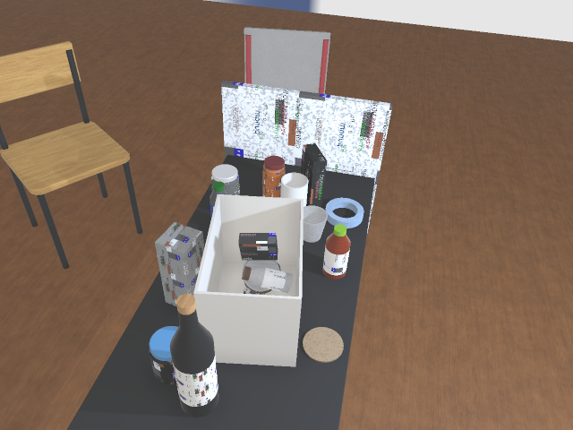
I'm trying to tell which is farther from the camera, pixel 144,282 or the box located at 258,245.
pixel 144,282
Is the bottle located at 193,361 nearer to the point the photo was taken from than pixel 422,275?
yes
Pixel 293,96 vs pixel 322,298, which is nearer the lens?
pixel 322,298
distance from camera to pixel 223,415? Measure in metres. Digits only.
0.955
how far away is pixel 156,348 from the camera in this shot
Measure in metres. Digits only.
0.953
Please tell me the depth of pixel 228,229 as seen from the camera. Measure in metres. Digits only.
1.194
